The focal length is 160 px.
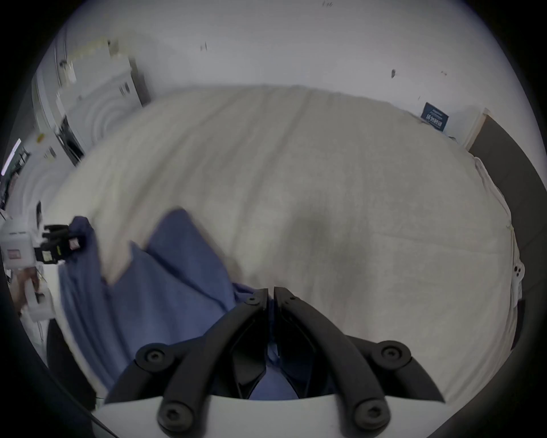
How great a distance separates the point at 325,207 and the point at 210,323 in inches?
7.08

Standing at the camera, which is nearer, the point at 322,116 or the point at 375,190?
the point at 375,190

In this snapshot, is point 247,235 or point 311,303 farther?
point 247,235

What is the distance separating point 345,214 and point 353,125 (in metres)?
0.28

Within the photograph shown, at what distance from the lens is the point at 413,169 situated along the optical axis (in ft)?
0.78

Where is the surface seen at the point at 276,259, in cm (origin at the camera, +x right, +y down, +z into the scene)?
(0.3, 4.1, 16.3)

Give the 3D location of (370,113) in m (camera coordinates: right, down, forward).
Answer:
(0.310, -0.337, 0.386)

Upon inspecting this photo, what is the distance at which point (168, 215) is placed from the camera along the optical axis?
18.1cm

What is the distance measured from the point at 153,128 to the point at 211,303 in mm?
543

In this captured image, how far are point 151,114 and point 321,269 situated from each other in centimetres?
83.5

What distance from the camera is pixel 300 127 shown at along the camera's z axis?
0.30 m

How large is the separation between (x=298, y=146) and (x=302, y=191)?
0.344ft

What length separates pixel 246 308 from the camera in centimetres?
7.8

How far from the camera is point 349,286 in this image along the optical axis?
144 mm

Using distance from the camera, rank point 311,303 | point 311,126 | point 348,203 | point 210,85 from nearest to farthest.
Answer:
1. point 311,303
2. point 348,203
3. point 311,126
4. point 210,85

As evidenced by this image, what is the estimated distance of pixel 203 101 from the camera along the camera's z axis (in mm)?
461

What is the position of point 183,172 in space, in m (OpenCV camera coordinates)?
(-0.149, -0.077, 0.235)

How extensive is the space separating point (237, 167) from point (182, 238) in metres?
0.13

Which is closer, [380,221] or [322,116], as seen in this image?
[380,221]

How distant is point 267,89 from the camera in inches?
20.08

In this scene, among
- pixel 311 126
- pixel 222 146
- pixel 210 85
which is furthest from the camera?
pixel 210 85

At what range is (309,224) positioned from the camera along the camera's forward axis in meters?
0.18

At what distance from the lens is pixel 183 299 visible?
13.3 cm
